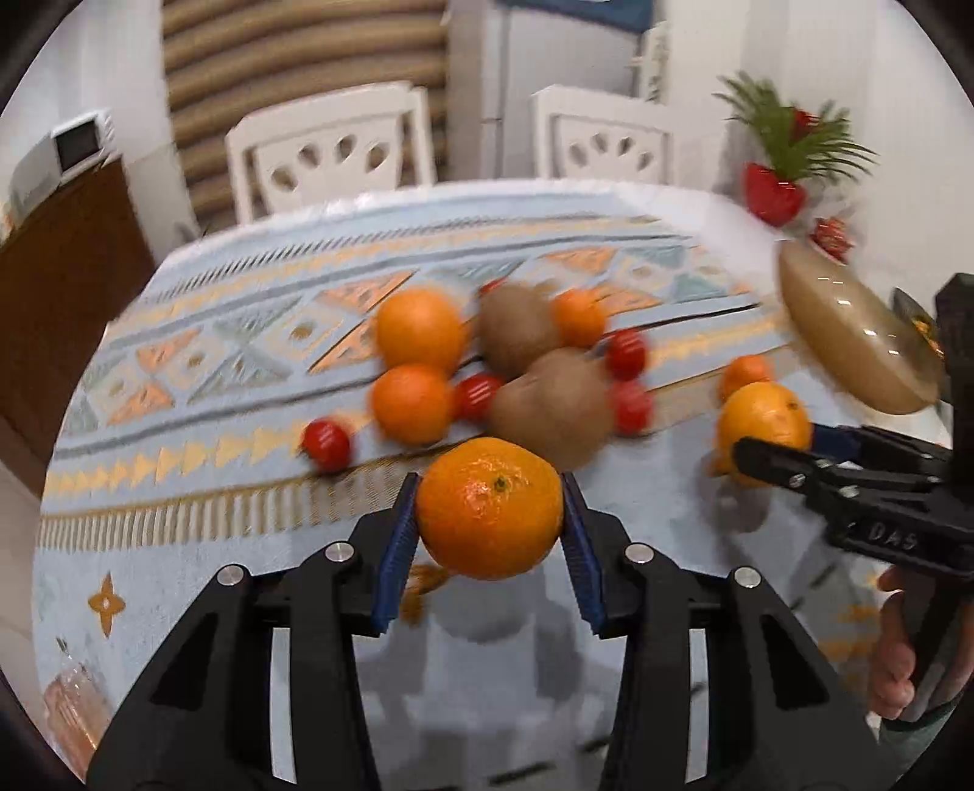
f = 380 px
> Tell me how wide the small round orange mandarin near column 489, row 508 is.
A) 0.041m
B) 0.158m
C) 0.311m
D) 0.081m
A
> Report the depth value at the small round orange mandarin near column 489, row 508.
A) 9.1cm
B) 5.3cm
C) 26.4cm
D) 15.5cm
A
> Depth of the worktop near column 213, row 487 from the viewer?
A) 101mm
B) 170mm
B
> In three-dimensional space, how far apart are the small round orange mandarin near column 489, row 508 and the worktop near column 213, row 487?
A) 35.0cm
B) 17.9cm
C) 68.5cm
B
